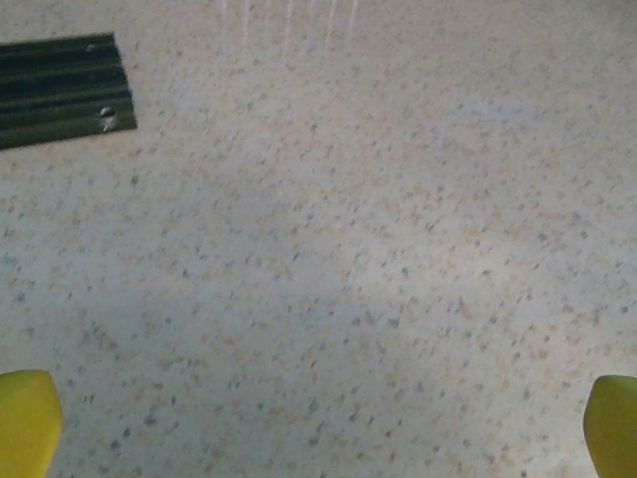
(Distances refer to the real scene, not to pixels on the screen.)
**Question:** Could you work out the distance between the spot at pixel (x=375, y=33) and the spot at pixel (x=68, y=112)?
**Answer:** Approximately 8.0 in

**Question:** Find the real distance, not the image one, between the spot at pixel (x=12, y=236) and the spot at pixel (x=575, y=462).
**Answer:** Approximately 8.8 in

**Question:** Identify whichever of the spot at pixel (x=386, y=34) and the spot at pixel (x=12, y=236) lies farther from the camera.
**Answer:** The spot at pixel (x=386, y=34)

**Question:** Between the spot at pixel (x=575, y=462) and the spot at pixel (x=68, y=112), which is nearer the lens?
**Answer:** The spot at pixel (x=575, y=462)

**Question:** Depth difference? the spot at pixel (x=375, y=33) vs. the spot at pixel (x=554, y=143).
**Answer:** Approximately 2.0 in

**Question:** For this image, determine the depth of the spot at pixel (x=586, y=164).
**Answer:** Approximately 11.2 in

**Question:** What is the direct line distance between the spot at pixel (x=554, y=143) and the spot at pixel (x=586, y=164)?
**Answer:** Approximately 0.8 in

